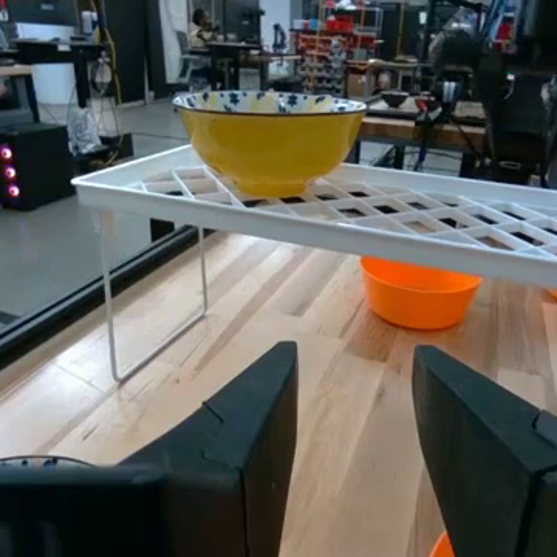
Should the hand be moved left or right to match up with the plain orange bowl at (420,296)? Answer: Right.
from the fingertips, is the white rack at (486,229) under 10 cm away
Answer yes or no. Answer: No.
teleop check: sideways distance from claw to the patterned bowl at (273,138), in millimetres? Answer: 37 mm left.
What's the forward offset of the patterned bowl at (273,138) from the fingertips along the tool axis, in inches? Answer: 7.5 in.
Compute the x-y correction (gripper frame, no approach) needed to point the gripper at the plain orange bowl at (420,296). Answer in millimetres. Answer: 77 mm right, 106 mm down.
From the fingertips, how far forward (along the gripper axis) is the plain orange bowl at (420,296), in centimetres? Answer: 31.4 cm.
